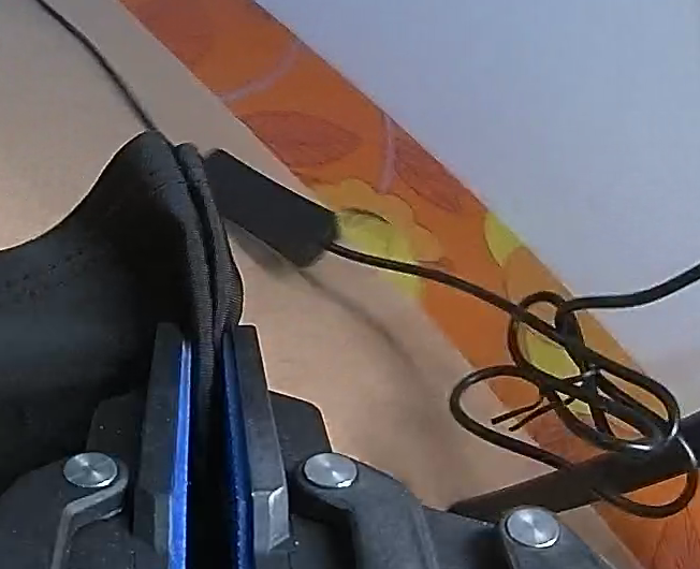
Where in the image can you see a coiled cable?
[573,389]

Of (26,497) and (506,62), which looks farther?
(506,62)

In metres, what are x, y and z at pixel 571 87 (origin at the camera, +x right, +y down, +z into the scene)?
(0.103, -0.083, 0.278)

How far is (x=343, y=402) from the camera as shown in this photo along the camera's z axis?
0.233 m

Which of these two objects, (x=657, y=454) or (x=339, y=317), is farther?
(x=339, y=317)

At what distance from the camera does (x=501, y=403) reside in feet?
0.844

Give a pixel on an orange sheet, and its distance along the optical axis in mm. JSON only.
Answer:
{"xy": [402, 197], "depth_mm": 314}

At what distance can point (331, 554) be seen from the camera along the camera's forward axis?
0.076 meters

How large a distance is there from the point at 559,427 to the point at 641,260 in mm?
86

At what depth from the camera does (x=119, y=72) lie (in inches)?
11.73

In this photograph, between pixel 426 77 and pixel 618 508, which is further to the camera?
pixel 426 77

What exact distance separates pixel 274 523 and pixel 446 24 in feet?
0.938

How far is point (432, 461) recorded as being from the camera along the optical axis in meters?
0.231

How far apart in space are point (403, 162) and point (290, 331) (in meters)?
0.128

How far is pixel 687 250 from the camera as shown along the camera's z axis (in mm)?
267

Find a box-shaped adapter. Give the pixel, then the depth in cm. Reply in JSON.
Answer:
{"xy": [274, 217], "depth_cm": 25.1}

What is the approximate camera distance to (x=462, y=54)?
0.311 m

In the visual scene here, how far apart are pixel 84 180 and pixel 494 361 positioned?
7.25 inches

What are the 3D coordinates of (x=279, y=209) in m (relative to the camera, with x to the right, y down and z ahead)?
(-0.027, -0.029, 0.252)

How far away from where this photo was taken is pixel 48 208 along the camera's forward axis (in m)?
0.236
